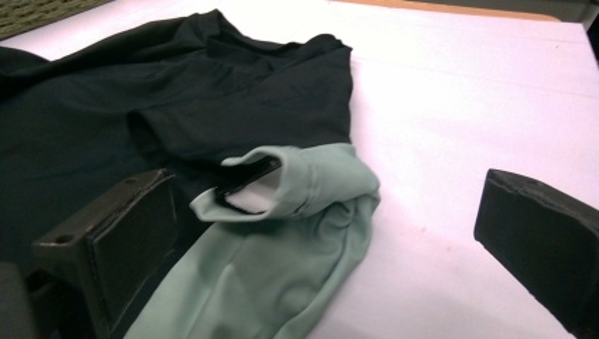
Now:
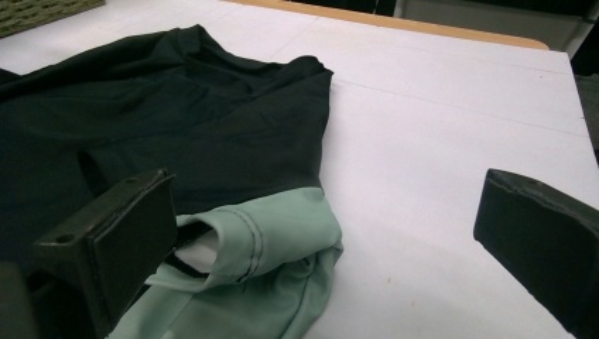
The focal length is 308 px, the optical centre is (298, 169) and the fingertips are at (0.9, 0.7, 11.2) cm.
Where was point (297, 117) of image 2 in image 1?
[323, 85]
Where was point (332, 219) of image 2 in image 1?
[369, 170]
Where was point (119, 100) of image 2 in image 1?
[149, 79]
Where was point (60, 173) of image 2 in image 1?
[102, 143]
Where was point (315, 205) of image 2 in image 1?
[353, 156]
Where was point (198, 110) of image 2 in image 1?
[225, 87]
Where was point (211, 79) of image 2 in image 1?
[233, 59]
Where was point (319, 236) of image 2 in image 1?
[363, 180]
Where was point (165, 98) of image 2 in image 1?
[192, 77]
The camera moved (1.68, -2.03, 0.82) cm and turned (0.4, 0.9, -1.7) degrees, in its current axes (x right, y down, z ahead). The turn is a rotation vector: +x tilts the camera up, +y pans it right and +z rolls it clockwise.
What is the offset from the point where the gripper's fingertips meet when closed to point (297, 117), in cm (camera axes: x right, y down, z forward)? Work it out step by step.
Same point in image 1: (323, 85)
Lens distortion: small
With the camera's turn undone = (323, 85) rotated by (-0.4, -0.9, 1.7) degrees = (321, 88)
Disparity in y = 88 - 117 = -29 px
Pixels from centre = 88 - 169 = -81 px
Depth = (focal length * move down - pixels from centre * move ahead) / disparity = (308 * (-2.03) - (-81) * 0.82) / (-29) = (-625.24 - (-66.42)) / (-29) = -558.82 / (-29) = 19.3 cm
Right of the camera = (x - centre x) * depth / focal length = (297 - 298) * 19.3 / 308 = -0.1 cm
Down from the camera = (y - centre y) * depth / focal length = (117 - 169) * 19.3 / 308 = -3.3 cm
Offset = (right, down, depth) - fingertips = (-0.1, -3.3, 19.3) - (0.9, 0.7, 11.2) = (-1.0, -4.0, 8.1) cm
Between the fingers? no
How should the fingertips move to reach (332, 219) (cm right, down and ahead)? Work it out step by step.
Same point in image 1: (369, 170)
Lens distortion: small
With the camera's turn undone = (369, 170) rotated by (-0.4, -0.9, 1.7) degrees = (364, 174)
Disparity in y = 174 - 219 = -45 px
Pixels from centre = 174 - 169 = 5 px
Depth = (focal length * move down - pixels from centre * move ahead) / disparity = (308 * (-2.03) - 5 * 0.82) / (-45) = (-625.24 - 4.1) / (-45) = -629.34 / (-45) = 14.0 cm
Right of the camera = (x - centre x) * depth / focal length = (332 - 298) * 14.0 / 308 = 1.5 cm
Down from the camera = (y - centre y) * depth / focal length = (219 - 169) * 14.0 / 308 = 2.3 cm
Offset = (right, down, depth) - fingertips = (1.5, 2.3, 14.0) - (0.9, 0.7, 11.2) = (0.6, 1.6, 2.8) cm
Between the fingers? no
